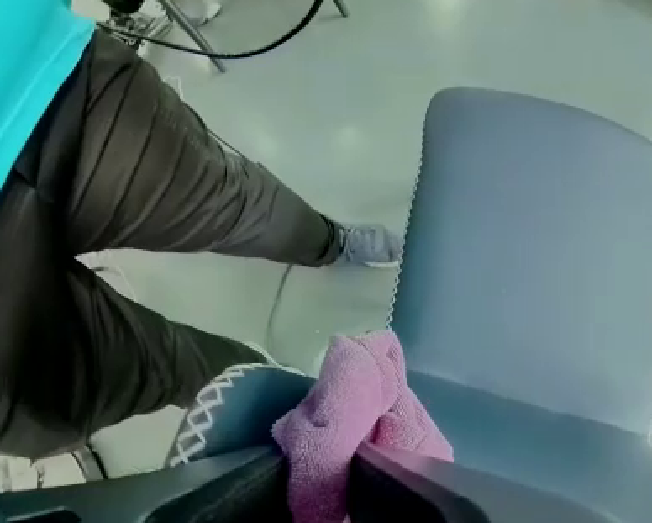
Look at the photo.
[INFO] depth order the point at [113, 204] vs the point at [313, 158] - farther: the point at [313, 158]
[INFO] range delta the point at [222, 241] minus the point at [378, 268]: -39 cm
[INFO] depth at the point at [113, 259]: 138 cm
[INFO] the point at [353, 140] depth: 87 cm
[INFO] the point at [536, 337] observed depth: 22 cm
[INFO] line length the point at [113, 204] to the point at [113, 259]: 163 cm
